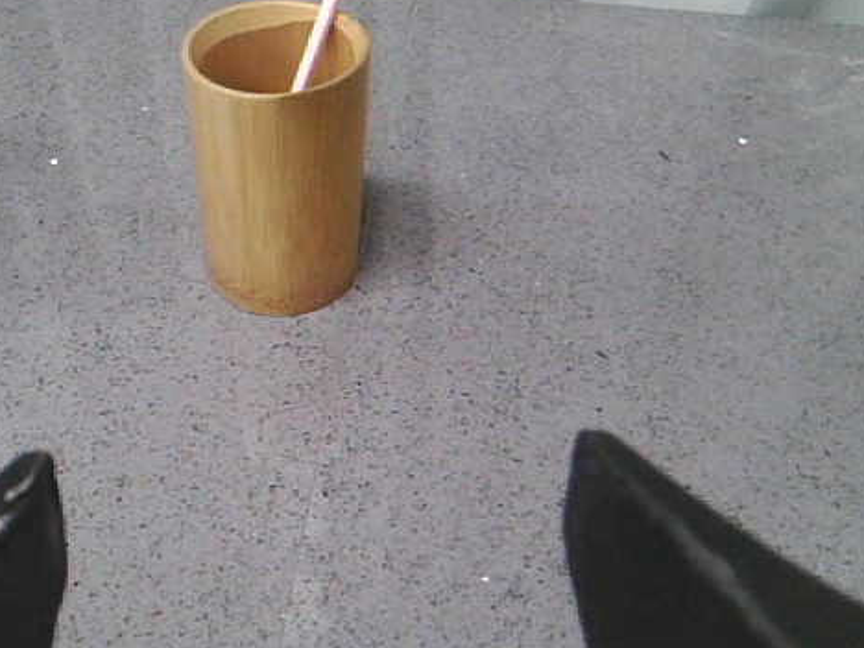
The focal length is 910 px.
What sign is the tan bamboo cup's horizontal offset from centre if rightward counts as positive, negative or positive?
negative
The tan bamboo cup gets reached by a sideways scan starting at the image centre if the scan goes which way, right or left?
left
